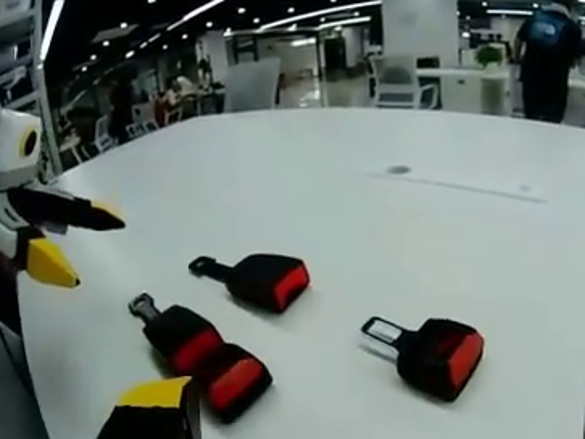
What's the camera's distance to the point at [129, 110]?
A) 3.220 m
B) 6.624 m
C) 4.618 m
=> C
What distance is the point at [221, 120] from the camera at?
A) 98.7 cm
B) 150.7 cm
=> B
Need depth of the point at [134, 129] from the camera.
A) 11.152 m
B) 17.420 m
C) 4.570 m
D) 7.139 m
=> C
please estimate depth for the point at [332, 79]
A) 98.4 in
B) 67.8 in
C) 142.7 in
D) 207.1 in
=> D
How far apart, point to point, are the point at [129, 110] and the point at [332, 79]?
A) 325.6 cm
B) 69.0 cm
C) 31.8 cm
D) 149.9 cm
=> A
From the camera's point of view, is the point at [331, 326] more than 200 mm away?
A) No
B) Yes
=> B
